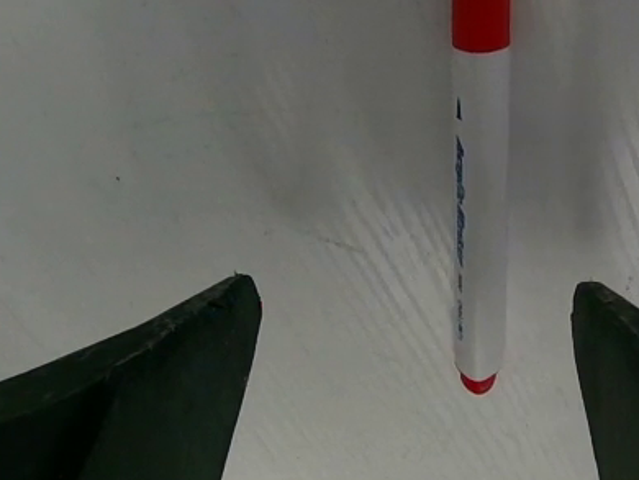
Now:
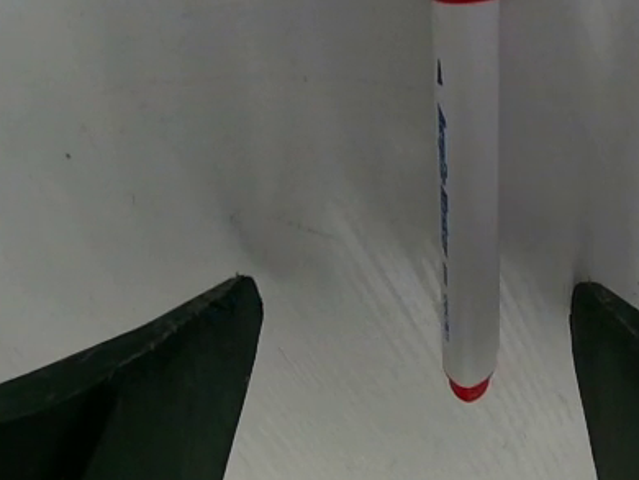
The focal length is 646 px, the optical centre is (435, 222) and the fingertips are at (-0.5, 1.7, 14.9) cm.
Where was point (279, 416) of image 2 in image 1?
[302, 410]
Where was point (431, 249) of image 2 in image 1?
[446, 259]
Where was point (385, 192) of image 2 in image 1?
[407, 210]
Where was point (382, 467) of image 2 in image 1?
[396, 456]
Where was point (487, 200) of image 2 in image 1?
[497, 217]
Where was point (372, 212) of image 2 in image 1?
[394, 227]
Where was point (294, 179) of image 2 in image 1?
[323, 199]
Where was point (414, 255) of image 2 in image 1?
[430, 264]
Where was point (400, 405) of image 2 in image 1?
[414, 398]
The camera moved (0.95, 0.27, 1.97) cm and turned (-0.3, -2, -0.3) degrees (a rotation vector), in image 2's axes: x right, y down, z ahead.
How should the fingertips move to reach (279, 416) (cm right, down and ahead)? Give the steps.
Same point in image 1: (302, 410)
Lens distortion: small
Without the rotation = (302, 410) rotated by (0.3, 2, 0.3) degrees = (325, 404)
Disparity in x = 325 - 279 = 46 px
Pixels from centre = 325 - 435 = -110 px
Depth = (focal length · move right - pixels from centre · move ahead) / disparity = (646 · 0.95 - (-110) · 1.97) / 46 = (613.7 - (-216.7)) / 46 = 830.4 / 46 = 18.1 cm
Right of the camera = (x - centre x) · depth / focal length = (279 - 435) · 18.1 / 646 = -4.4 cm
Down from the camera = (y - centre y) · depth / focal length = (416 - 222) · 18.1 / 646 = 5.4 cm
Offset = (right, down, depth) - fingertips = (-4.4, 5.4, 18.1) - (-0.5, 1.7, 14.9) = (-3.9, 3.7, 3.2) cm
If I closed now, would that point be between the fingertips? no
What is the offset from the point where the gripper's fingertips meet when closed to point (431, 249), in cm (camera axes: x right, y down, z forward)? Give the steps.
Same point in image 1: (446, 259)
Lens distortion: small
Without the rotation = (446, 259) rotated by (0.3, 2, 0.3) degrees = (468, 256)
Disparity in x = 468 - 431 = 37 px
Pixels from centre = 468 - 435 = 33 px
Depth = (focal length · move right - pixels from centre · move ahead) / disparity = (646 · 0.95 - 33 · 1.97) / 37 = (613.7 - 65.01) / 37 = 548.69 / 37 = 14.8 cm
Right of the camera = (x - centre x) · depth / focal length = (431 - 435) · 14.8 / 646 = -0.1 cm
Down from the camera = (y - centre y) · depth / focal length = (249 - 222) · 14.8 / 646 = 0.6 cm
Offset = (right, down, depth) - fingertips = (-0.1, 0.6, 14.8) - (-0.5, 1.7, 14.9) = (0.4, -1.1, -0.1) cm
If I closed now, would that point be between the fingertips? maybe
